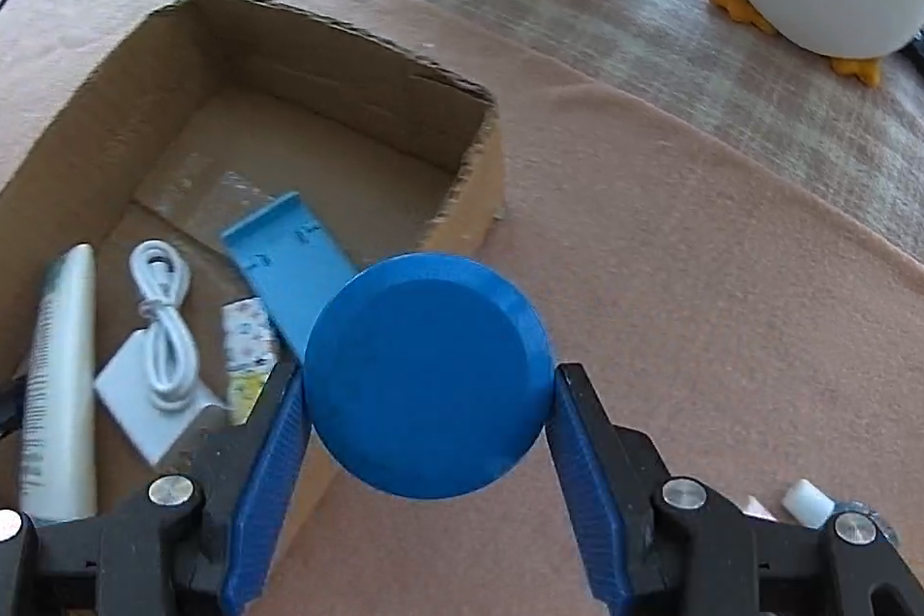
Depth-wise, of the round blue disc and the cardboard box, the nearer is the round blue disc.
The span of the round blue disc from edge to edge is 1.9 inches.
